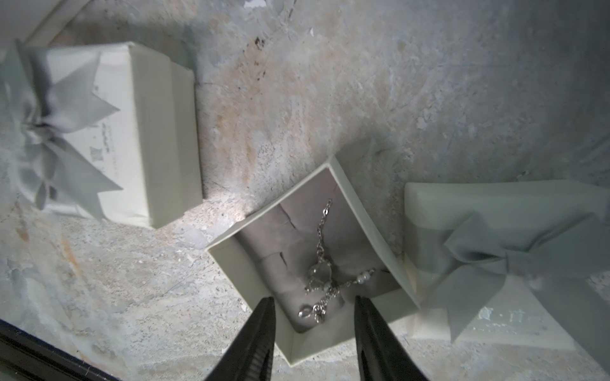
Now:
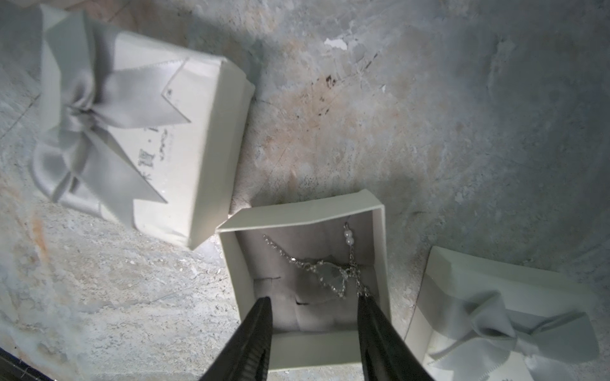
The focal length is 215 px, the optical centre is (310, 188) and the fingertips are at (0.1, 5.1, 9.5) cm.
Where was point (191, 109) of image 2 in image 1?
[117, 98]
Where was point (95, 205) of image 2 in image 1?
[73, 207]
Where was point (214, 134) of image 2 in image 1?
[147, 117]
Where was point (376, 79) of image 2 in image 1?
[302, 25]
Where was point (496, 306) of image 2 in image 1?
[475, 227]
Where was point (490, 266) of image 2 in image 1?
[469, 188]
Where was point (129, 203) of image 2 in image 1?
[95, 197]
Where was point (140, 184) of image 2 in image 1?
[98, 178]
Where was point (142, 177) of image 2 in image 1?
[98, 171]
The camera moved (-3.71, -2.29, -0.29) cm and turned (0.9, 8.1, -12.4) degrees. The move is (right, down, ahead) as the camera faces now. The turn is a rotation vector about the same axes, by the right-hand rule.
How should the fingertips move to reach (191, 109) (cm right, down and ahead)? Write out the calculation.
Match in image 1: (117, 98)
Lens distortion: small
With the camera's turn undone = (117, 98) rotated by (-0.9, -8.1, 12.4) degrees = (85, 41)
Parallax in x = 85 − 191 = -106 px
Pixels from centre = 85 − 310 = -225 px
Depth = (focal length × move right − pixels from centre × move ahead) / parallax = (215 × (-3.71) − (-225) × (-0.29)) / (-106) = (-797.65 − 65.25) / (-106) = -862.9 / (-106) = 8.1 cm
Right of the camera ≈ -4.5 cm
Down from the camera ≈ -2.8 cm
From the fingertips = (right, down, depth) − fingertips = (-4.5, -2.8, 8.1) − (0.1, 5.1, 9.5) = (-4.6, -7.9, -1.4) cm
Would closing now pinch that exact spot? no
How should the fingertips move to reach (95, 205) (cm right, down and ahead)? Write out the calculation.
Match in image 1: (73, 207)
Lens distortion: small
With the camera's turn undone = (73, 207) rotated by (-0.9, -8.1, 12.4) degrees = (-6, 149)
Parallax in x = -6 − 95 = -101 px
Pixels from centre = -6 − 310 = -316 px
Depth = (focal length × move right − pixels from centre × move ahead) / parallax = (215 × (-3.71) − (-316) × (-0.29)) / (-101) = (-797.65 − 91.64) / (-101) = -889.29 / (-101) = 8.8 cm
Right of the camera = (x − centre x) × depth / focal length = (95 − 310) × 8.8 / 215 = -8.8 cm
Down from the camera = (y − centre y) × depth / focal length = (205 − 188) × 8.8 / 215 = 0.7 cm
From the fingertips = (right, down, depth) − fingertips = (-8.8, 0.7, 8.8) − (0.1, 5.1, 9.5) = (-8.9, -4.4, -0.7) cm
Would closing now pinch that exact spot? no
